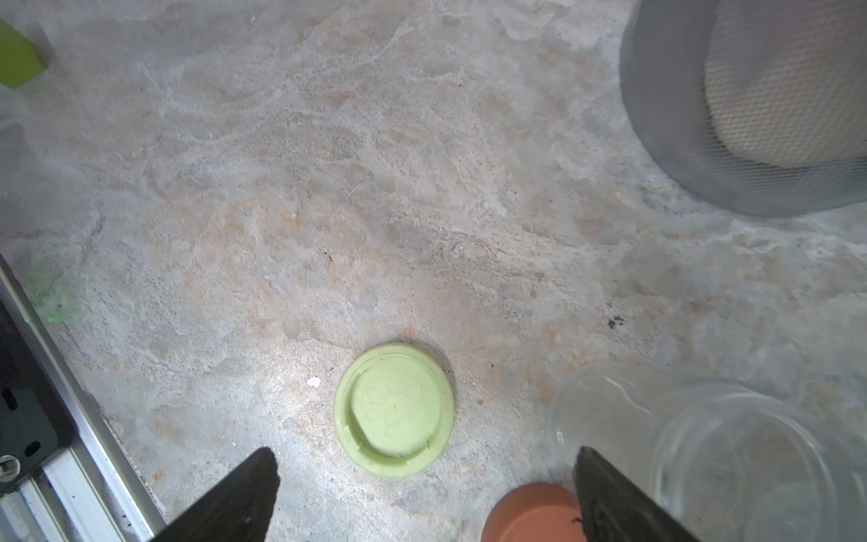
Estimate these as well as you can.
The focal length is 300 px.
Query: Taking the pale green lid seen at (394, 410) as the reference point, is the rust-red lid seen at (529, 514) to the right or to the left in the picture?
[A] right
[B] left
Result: [A] right
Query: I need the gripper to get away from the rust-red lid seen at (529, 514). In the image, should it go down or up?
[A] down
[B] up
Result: [B] up
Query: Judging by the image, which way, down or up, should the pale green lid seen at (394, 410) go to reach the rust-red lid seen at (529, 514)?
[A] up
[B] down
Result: [B] down
